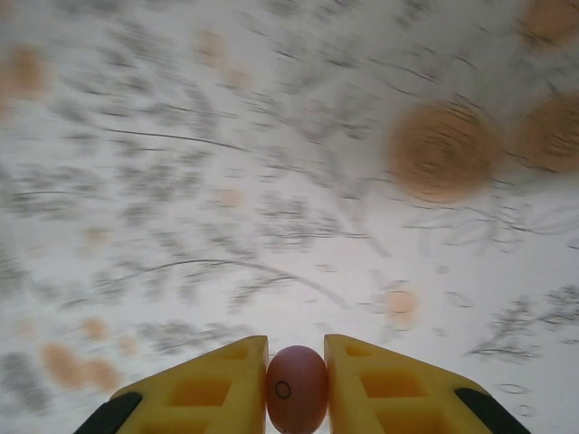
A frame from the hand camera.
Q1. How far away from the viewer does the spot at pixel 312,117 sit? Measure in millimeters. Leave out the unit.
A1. 147

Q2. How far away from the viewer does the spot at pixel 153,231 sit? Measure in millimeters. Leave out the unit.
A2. 194

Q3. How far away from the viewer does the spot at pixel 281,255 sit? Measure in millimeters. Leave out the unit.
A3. 170

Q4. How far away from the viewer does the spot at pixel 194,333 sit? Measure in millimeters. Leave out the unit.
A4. 204

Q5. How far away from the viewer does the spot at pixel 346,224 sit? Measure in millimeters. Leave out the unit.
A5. 155

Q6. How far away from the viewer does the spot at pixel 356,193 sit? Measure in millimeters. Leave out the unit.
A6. 150

